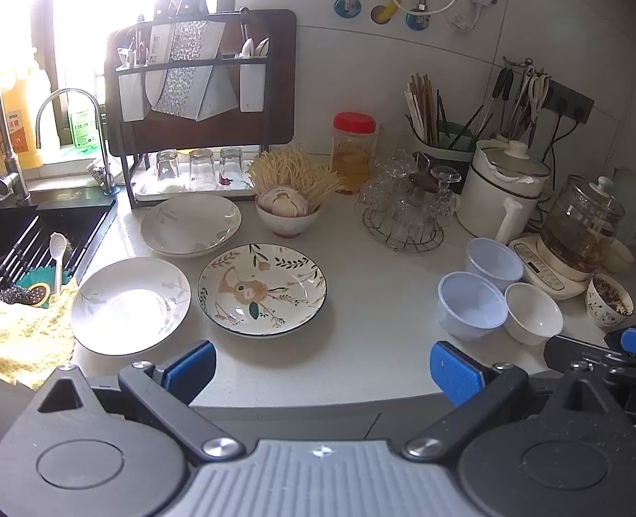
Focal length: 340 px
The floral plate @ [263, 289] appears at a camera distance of 50.6 cm.
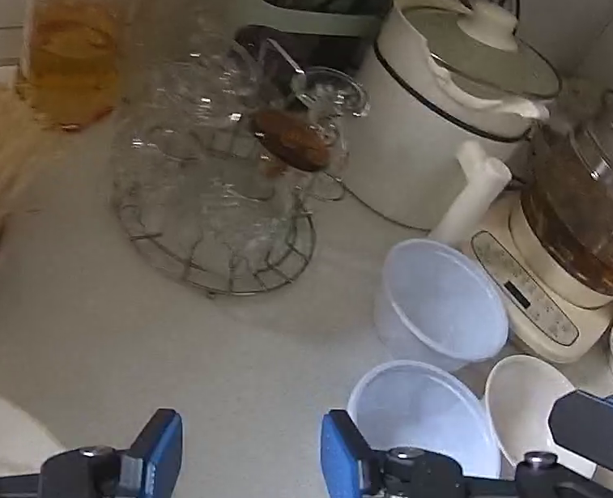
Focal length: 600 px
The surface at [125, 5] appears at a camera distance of 46.0 cm.
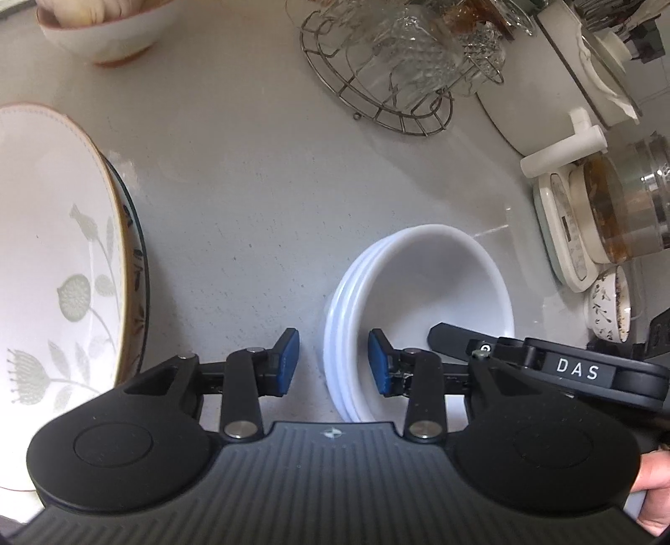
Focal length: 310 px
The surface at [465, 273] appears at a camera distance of 17.5 cm.
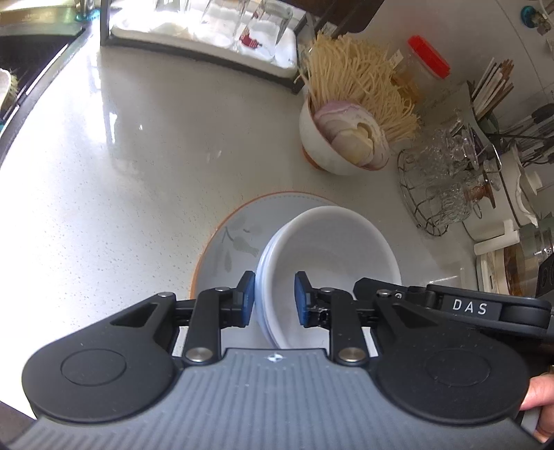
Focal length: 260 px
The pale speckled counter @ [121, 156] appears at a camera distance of 20.8 cm.
